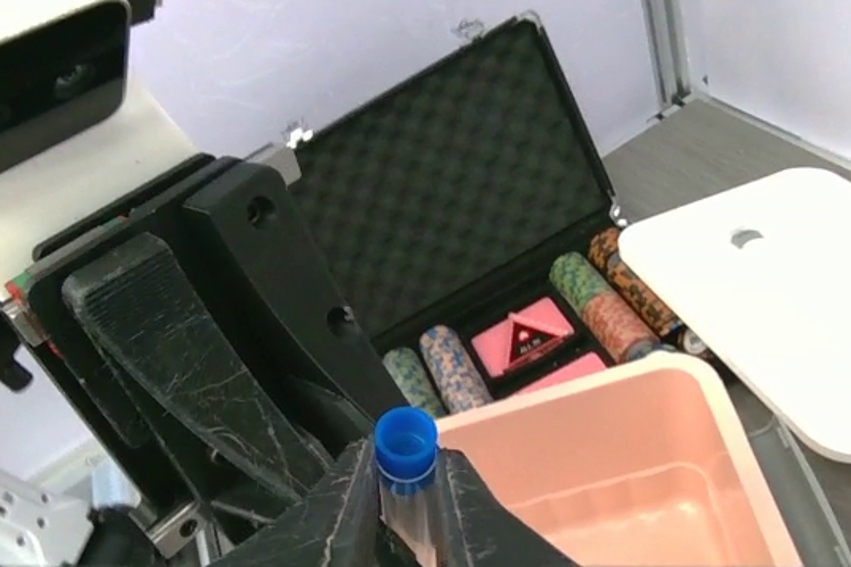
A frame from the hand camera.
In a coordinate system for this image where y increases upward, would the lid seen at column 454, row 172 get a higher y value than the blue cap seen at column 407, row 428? yes
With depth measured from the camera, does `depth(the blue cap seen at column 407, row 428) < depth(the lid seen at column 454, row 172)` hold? yes
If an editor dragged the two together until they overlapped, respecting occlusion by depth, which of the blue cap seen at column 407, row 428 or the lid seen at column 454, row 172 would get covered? the lid
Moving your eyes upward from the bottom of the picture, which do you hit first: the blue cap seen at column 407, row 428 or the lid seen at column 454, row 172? the blue cap
